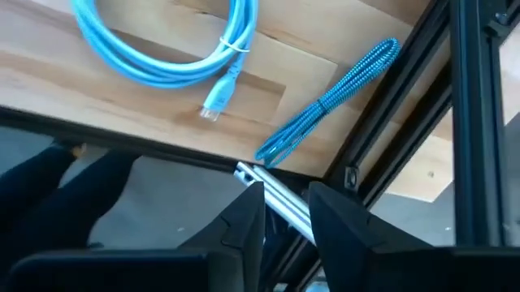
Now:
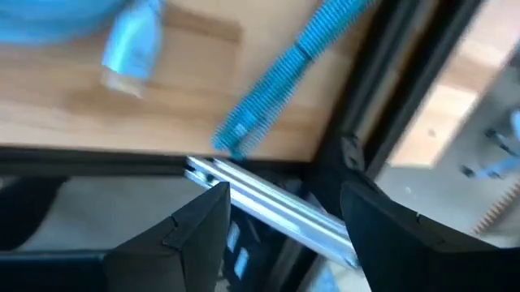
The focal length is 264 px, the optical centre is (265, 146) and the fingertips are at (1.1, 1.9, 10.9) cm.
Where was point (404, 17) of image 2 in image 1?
[399, 89]
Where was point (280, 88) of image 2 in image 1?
[303, 127]
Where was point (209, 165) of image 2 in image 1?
[250, 169]
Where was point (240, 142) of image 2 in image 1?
[272, 157]
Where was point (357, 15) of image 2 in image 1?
[364, 85]
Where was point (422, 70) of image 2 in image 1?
[417, 125]
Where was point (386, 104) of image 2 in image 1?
[387, 145]
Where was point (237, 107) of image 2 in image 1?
[274, 135]
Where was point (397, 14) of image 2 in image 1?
[395, 86]
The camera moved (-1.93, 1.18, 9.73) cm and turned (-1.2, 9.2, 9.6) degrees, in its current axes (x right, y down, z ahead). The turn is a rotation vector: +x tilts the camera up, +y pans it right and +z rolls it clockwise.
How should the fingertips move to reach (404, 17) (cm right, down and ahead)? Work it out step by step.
Match in image 1: (399, 89)
Lens distortion: small
Without the rotation = (399, 89) rotated by (1.2, -9.2, -9.6) degrees = (339, 70)
Parallax in x = 339 − 404 = -65 px
Pixels from centre = 339 − 265 = 74 px
Depth = (focal length × move right − pixels from centre × move ahead) / parallax = (264 × (-1.93) − 74 × 9.73) / (-65) = (-509.52 − 720.02) / (-65) = -1229.54 / (-65) = 18.9 cm
Right of the camera ≈ 10.1 cm
Down from the camera ≈ -9.4 cm
Offset = (right, down, depth) − fingertips = (10.1, -9.4, 18.9) − (1.1, 1.9, 10.9) = (9.0, -11.3, 8.0) cm
Is that point where the fingertips would close? no
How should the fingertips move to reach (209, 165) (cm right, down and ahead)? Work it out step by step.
Match in image 1: (250, 169)
Lens distortion: small
Without the rotation = (250, 169) rotated by (1.2, -9.2, -9.6) degrees = (211, 170)
Parallax in y = 170 − 165 = 5 px, too small to triangulate
Depth ≈ 21.8 cm
Right of the camera = (x − centre x) × depth / focal length = (209 − 265) × 21.8 / 264 = -4.6 cm
Down from the camera = (y − centre y) × depth / focal length = (165 − 146) × 21.8 / 264 = 1.6 cm
Offset = (right, down, depth) − fingertips = (-4.6, 1.6, 21.8) − (1.1, 1.9, 10.9) = (-5.7, -0.3, 10.9) cm
Is that point where the fingertips would close? no
